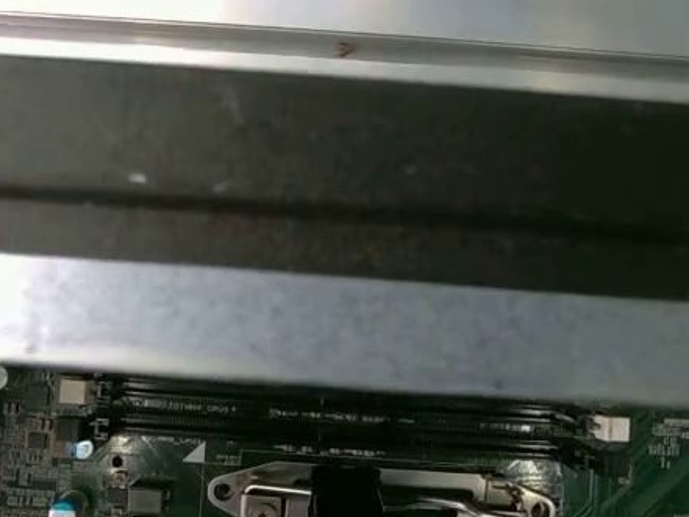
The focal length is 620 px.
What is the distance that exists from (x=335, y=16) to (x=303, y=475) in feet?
0.502

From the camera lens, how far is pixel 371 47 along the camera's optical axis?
0.222m

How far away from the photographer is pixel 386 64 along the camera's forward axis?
224mm

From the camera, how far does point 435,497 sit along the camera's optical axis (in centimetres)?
17.9

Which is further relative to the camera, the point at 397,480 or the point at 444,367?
the point at 397,480

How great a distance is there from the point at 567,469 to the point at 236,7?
185 millimetres

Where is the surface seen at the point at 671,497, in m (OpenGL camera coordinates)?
(0.098, -0.072, -0.191)

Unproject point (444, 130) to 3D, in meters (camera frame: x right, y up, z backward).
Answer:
(0.006, 0.008, -0.037)

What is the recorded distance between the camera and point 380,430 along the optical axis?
7.25 inches

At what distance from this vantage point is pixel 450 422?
18.5 cm

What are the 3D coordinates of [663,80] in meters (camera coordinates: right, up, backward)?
(0.113, 0.064, -0.227)

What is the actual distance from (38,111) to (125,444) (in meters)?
0.164

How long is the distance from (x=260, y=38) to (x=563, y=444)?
166 millimetres

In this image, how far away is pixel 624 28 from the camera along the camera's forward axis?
0.224m

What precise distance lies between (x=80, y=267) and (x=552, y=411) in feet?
0.572

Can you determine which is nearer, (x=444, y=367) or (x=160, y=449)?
(x=444, y=367)

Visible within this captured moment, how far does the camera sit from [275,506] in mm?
174

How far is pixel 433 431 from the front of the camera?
0.185 meters

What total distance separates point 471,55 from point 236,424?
0.149 m

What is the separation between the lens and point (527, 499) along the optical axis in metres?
0.186
